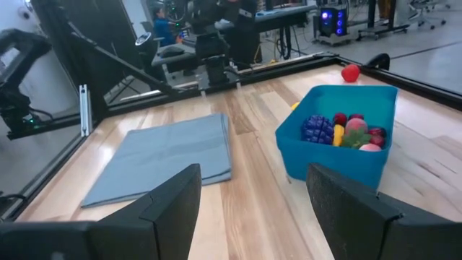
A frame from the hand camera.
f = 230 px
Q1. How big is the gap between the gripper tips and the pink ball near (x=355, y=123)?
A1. 29.6 cm

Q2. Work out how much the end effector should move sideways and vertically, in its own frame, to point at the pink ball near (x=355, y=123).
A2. right 17.4 cm and down 5.6 cm

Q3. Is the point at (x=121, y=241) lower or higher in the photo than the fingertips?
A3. lower

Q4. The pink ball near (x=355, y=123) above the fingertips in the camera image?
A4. yes

